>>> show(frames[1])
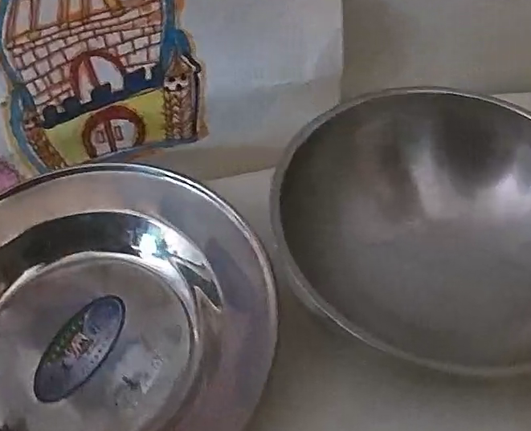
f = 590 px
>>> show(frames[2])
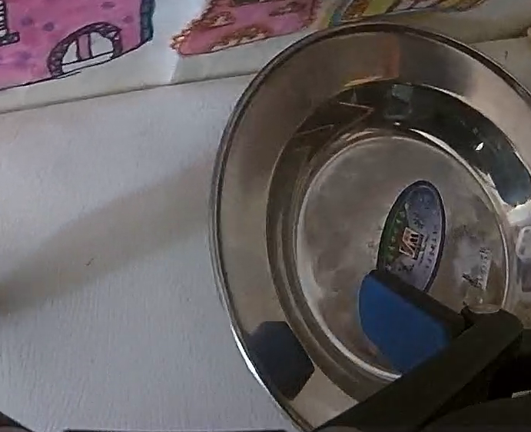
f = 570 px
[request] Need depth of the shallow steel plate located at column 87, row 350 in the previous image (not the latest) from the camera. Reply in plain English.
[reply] The range from the camera to the shallow steel plate located at column 87, row 350 in the previous image (not the latest) is 22.7 centimeters.
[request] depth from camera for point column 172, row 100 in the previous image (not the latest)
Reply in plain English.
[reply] The camera is separated from point column 172, row 100 in the previous image (not the latest) by 25.2 centimeters.
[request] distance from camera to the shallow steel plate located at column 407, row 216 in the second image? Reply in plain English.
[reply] From the lens, the shallow steel plate located at column 407, row 216 in the second image is about 20.9 centimeters away.
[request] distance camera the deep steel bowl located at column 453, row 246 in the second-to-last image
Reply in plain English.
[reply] The deep steel bowl located at column 453, row 246 in the second-to-last image sits 22.5 centimeters from the camera.
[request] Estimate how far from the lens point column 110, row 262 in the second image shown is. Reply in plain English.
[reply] From where the picture was taken, point column 110, row 262 in the second image shown is about 17.2 centimeters away.
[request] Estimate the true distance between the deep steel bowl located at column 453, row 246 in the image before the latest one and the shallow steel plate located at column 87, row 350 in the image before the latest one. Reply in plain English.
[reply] The straight-line distance between the deep steel bowl located at column 453, row 246 in the image before the latest one and the shallow steel plate located at column 87, row 350 in the image before the latest one is 15.5 centimeters.
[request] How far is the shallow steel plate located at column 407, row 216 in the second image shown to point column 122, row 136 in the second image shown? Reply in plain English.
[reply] The vector from the shallow steel plate located at column 407, row 216 in the second image shown to point column 122, row 136 in the second image shown has a length of 10.7 centimeters.
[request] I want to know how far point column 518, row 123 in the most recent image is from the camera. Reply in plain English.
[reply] By my estimate, point column 518, row 123 in the most recent image is 22.0 centimeters from the camera.
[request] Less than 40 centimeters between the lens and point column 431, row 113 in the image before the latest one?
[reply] Yes.
